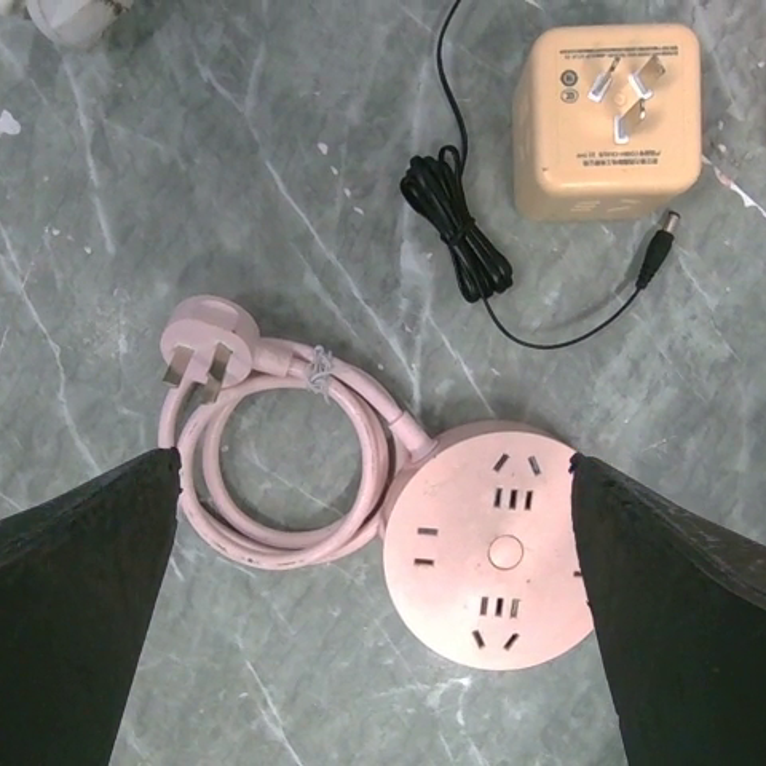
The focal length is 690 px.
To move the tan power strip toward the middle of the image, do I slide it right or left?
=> Left.
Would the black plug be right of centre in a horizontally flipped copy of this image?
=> No.
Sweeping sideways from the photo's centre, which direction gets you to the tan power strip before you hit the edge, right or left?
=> Right.
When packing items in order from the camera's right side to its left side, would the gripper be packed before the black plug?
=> No.
